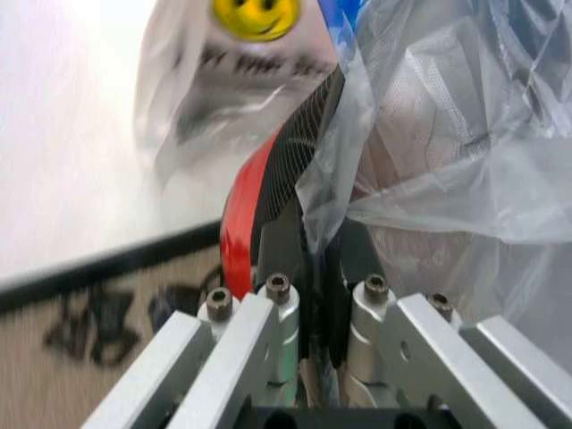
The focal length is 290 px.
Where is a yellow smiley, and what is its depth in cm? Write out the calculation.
Location: (253, 20)
Opposite edges: (218, 20), (297, 20)
Apparent span = 297 - 218 = 79 px
True span ~ 9.9 cm
Depth = focal length * true span / apparent span = 290 * 9.9 / 79 = 36.3 cm
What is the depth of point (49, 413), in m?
0.38
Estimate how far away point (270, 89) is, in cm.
41.2
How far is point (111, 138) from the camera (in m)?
0.38
